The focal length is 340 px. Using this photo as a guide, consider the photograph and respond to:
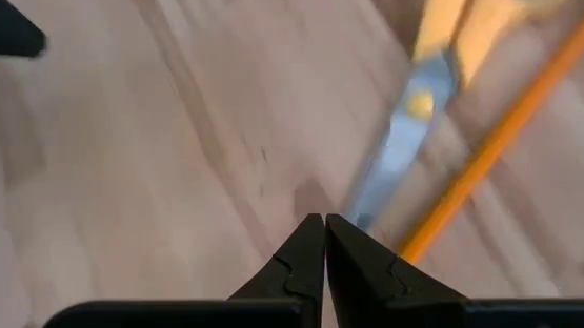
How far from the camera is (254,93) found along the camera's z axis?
0.15 metres

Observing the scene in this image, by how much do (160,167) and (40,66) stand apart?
0.320 ft

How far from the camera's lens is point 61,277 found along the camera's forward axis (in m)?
0.17

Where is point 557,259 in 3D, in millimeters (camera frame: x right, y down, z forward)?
(93, 33, 117)

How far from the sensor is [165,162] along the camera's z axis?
161 millimetres

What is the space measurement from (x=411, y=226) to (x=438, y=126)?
0.132ft

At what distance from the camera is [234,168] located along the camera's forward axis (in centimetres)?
15.2

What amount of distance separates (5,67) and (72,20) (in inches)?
1.93

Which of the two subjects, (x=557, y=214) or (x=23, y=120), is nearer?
(x=557, y=214)

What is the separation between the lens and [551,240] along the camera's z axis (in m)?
0.12

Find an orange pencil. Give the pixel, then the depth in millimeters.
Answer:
(489,145), 125 millimeters

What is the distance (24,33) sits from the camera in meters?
0.14

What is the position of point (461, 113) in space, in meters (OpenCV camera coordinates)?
(0.066, -0.020, 0.131)

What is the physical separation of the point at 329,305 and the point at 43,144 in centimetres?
16.7

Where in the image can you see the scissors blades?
(395,158)

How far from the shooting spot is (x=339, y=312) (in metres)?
0.09

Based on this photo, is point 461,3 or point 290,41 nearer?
point 461,3

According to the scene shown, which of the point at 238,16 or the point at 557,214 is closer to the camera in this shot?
the point at 557,214

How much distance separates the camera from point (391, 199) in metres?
0.13
